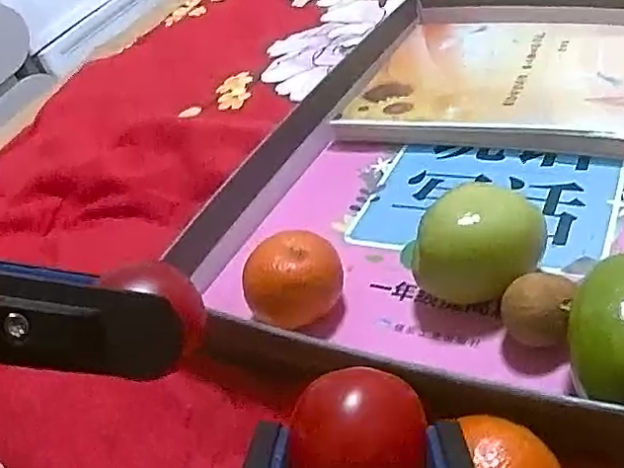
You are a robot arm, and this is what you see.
the brighter green fruit located at (x=480, y=235) distance from lens ... 0.20 m
est. distance the small brown fruit located at (x=535, y=306) to the orange located at (x=513, y=457) ... 0.05 m
the small brown fruit located at (x=535, y=306) depth estimate ... 0.19 m
the brighter green fruit located at (x=480, y=235) span across ... 0.04 m
